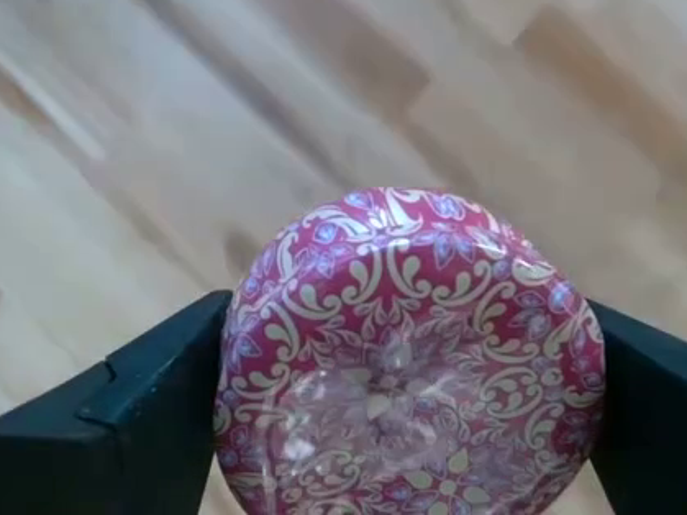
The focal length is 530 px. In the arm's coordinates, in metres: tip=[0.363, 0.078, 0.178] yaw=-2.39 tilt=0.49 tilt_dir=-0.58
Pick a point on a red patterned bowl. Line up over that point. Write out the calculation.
Red patterned bowl: at (410, 355)
Going straight down, the gripper lands at: (402, 311)
Error right in the picture ≈ 0.002 m
Error up in the picture ≈ -0.006 m
Picture right, in the arm's axes = (cos(yaw), sin(yaw)) = (cos(-2.39), sin(-2.39)) = (-0.731, -0.683)
Picture up, in the arm's axes = (-sin(yaw), cos(yaw)) = (0.683, -0.731)
Move = error right × picture right + error up × picture up = 0.002 × (-0.731, -0.683) + (-0.006) × (0.683, -0.731) = (-0.006, 0.003) m
Goal = tip + move = (0.363, 0.078) + (-0.006, 0.003) = (0.357, 0.081) m
Length of the move = √((-0.006)² + 0.003²) = 0.007 m
Lined up before the move (within 0.02 m)? 0.007 < 0.02, so yes
